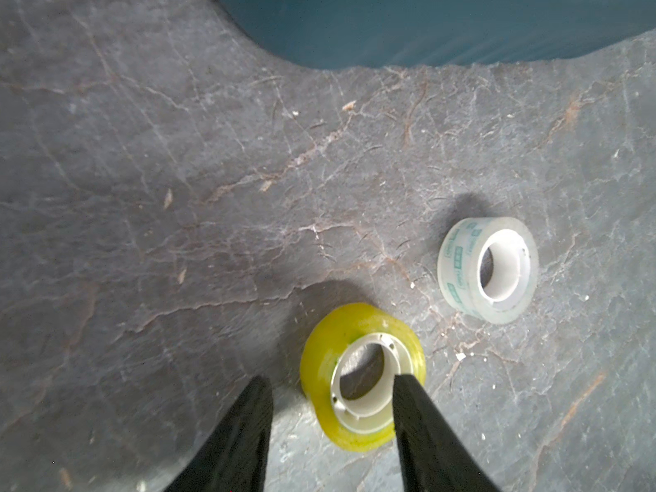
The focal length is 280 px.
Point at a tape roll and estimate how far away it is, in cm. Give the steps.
Location: (496, 301)
Opposite edges: (437, 270), (538, 270)
Size in the image = 538 − 437 = 101 px
Actual size ≈ 4.9 cm
Depth = focal length × actual size / size in the image = 280 × 4.9 / 101 = 13.6 cm
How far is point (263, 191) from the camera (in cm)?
10.6
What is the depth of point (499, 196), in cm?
15.1
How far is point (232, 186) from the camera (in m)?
0.102
